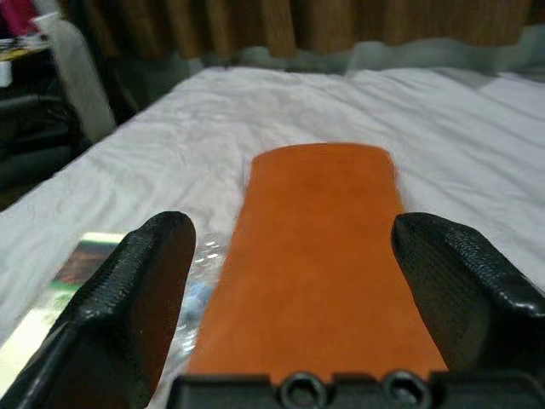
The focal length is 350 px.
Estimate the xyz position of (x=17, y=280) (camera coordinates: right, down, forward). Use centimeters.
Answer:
(-36.9, 11.6, 50.2)

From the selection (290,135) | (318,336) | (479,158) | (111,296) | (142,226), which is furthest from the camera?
(290,135)

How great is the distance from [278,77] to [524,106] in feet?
1.94

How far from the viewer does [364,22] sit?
0.89 metres

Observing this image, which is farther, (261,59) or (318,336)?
(261,59)

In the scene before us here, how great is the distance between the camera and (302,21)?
91.0cm

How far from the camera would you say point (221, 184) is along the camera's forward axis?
2.026 ft

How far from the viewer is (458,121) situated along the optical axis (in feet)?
2.25

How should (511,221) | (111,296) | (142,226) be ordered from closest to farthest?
(111,296) → (142,226) → (511,221)

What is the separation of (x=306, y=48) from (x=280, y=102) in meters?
0.20

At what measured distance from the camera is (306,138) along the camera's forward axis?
71.9 cm

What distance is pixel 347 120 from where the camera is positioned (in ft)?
2.49

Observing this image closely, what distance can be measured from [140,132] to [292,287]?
70.2 centimetres

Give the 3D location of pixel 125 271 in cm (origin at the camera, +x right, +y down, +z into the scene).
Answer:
(-2.8, 1.3, 6.6)

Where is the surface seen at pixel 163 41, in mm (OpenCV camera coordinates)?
(-356, -521, 1130)

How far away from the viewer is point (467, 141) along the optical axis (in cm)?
62.7

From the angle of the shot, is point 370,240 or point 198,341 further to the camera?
point 370,240

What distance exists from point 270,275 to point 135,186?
1.421 ft

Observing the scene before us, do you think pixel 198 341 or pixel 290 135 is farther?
pixel 290 135

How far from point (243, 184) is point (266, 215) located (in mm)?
212

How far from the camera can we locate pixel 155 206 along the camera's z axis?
590 millimetres

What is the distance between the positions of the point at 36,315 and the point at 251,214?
303 millimetres

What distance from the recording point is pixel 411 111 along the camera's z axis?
751 mm
